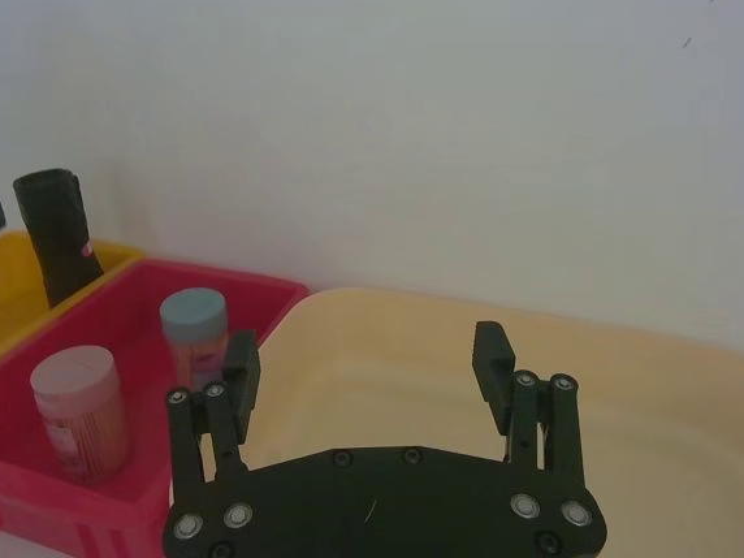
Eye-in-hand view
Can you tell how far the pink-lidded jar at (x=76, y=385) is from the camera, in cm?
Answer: 31.6 cm
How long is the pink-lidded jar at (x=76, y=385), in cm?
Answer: 9.1 cm
